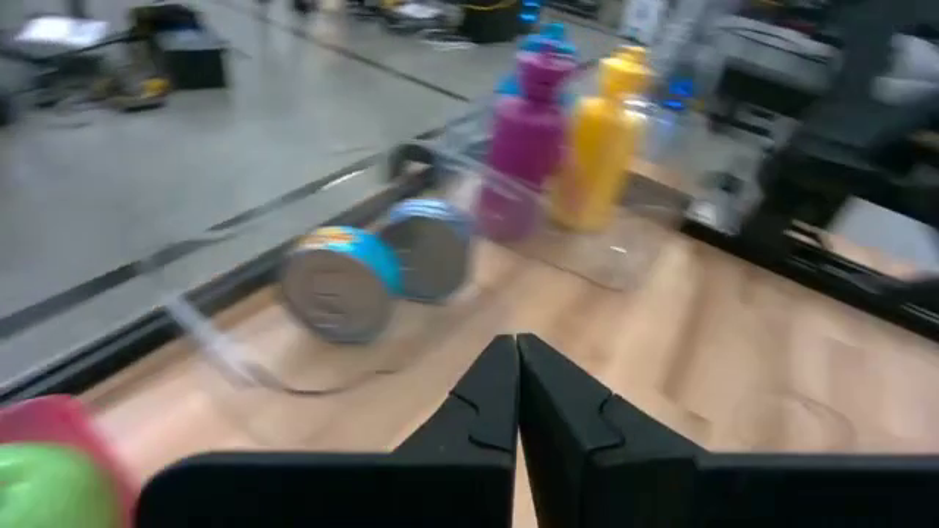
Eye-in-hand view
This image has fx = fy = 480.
the can near <341, 277> span across - 7.8 cm
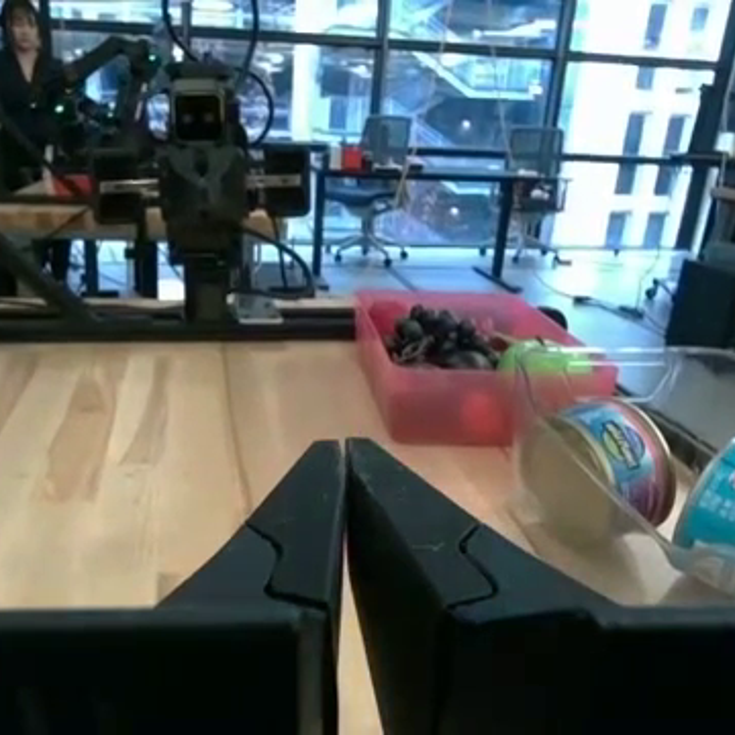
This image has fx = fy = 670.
the tin can near <593, 452> span across - 8.7 cm
